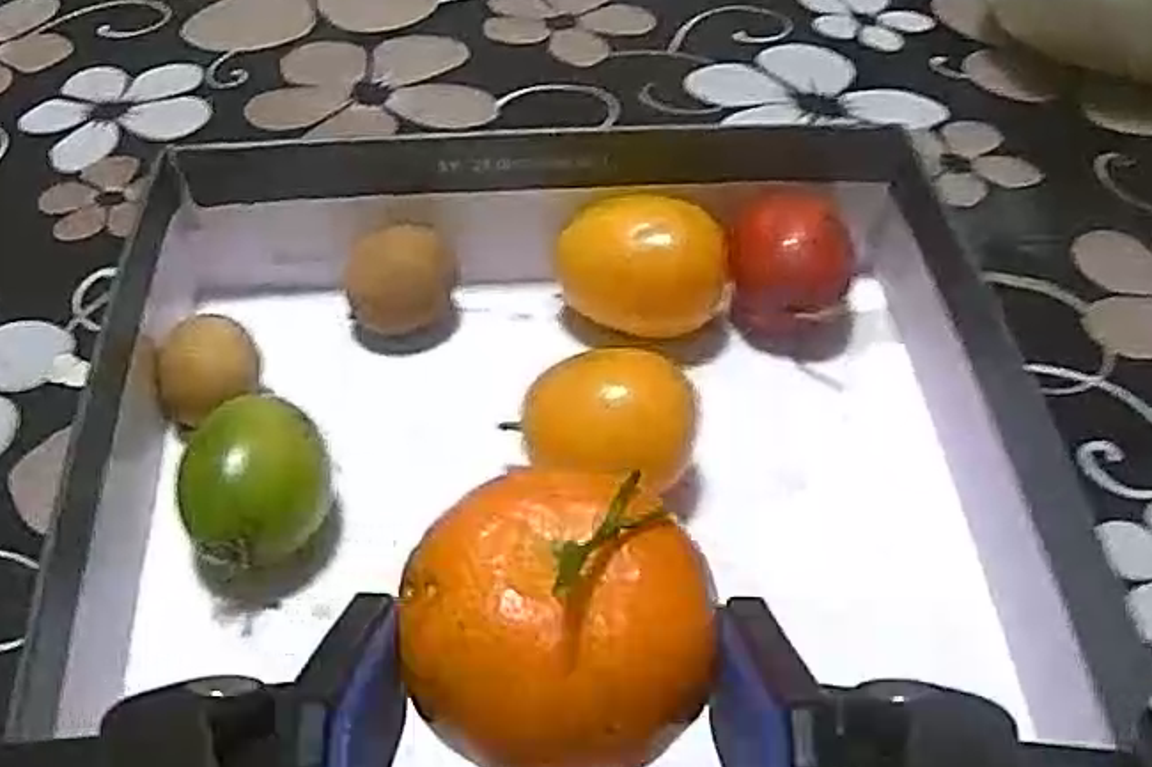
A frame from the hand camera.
- Would taping a card over the left half of the image leave the red tomato located at <794, 259> mostly uncovered?
- Yes.
- Which side of the red tomato located at <794, 259>, left or right in the image, would need padding to protect it from a sideways knock against the tangerine located at <559, 635>?
- Left.
- If an ultrasonic sensor beside the lens pinged both, which echo would return last: the tangerine located at <559, 635> or the red tomato located at <794, 259>?
- The red tomato.
